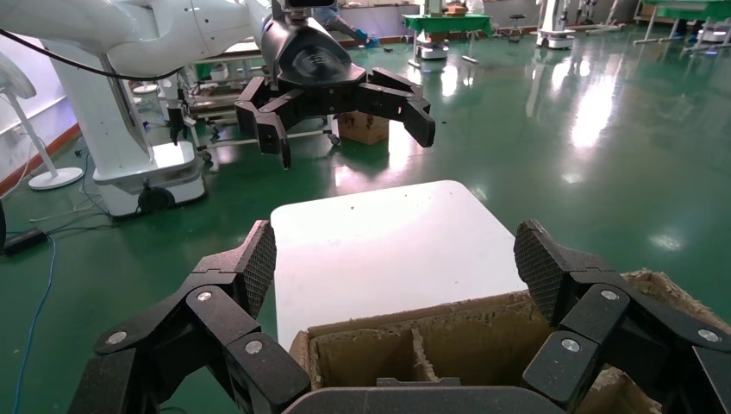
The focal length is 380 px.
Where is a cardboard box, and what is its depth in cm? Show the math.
Pixel: (364, 128)
Edges: (338, 121), (388, 134)
Apparent size = √((388 − 338)² + (134 − 121)²) = 52 px
Real size ≈ 43.3 cm
Depth = focal length × real size ÷ apparent size = 380 × 43.3 ÷ 52 = 316.4 cm
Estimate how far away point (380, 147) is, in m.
3.055
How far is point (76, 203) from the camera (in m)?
2.362
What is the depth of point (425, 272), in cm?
82.8
